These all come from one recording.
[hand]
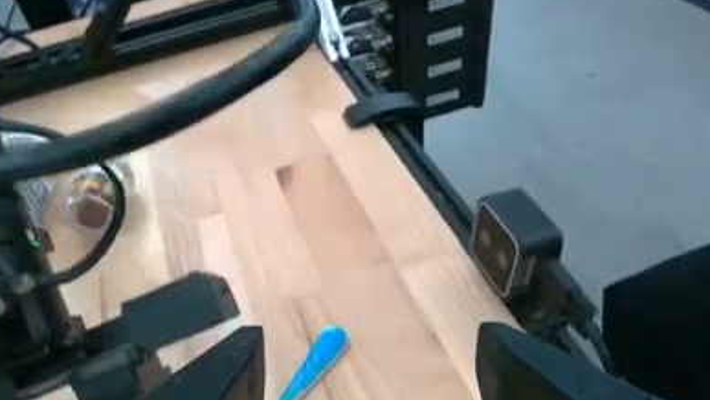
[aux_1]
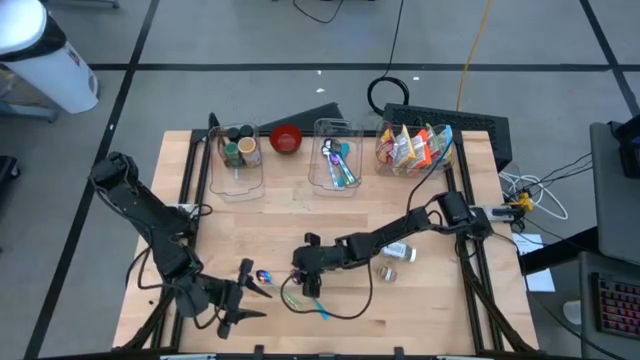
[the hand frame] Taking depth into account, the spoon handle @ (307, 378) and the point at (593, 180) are 148.7 centimetres apart.
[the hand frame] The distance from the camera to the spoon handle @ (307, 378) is 31.3 centimetres.
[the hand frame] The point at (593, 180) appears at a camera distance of 163.9 centimetres.
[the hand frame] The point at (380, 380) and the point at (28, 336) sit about 17.9 centimetres from each other.
